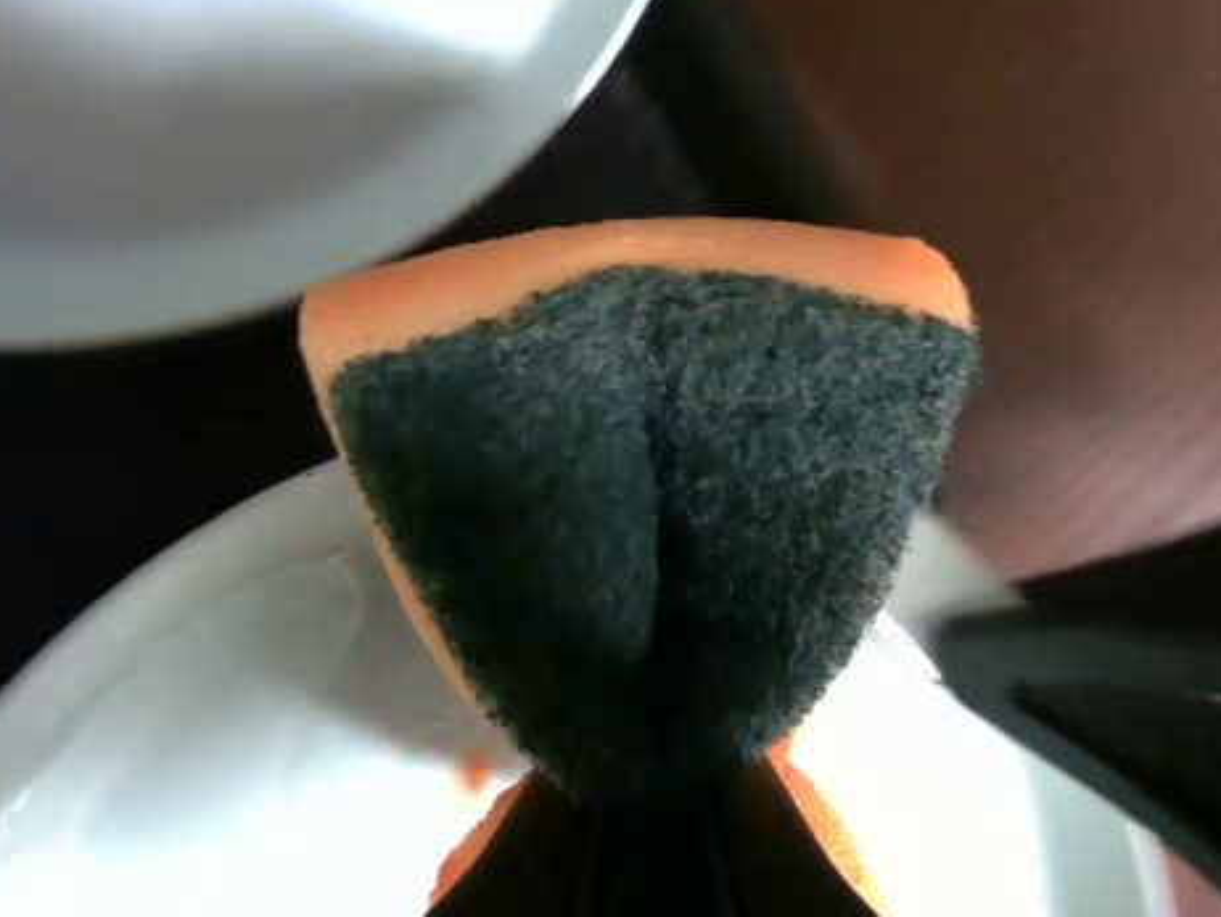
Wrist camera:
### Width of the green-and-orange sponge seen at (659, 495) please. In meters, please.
roughly 0.047 meters

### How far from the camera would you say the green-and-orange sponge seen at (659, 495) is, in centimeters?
It's roughly 6.7 centimeters from the lens.

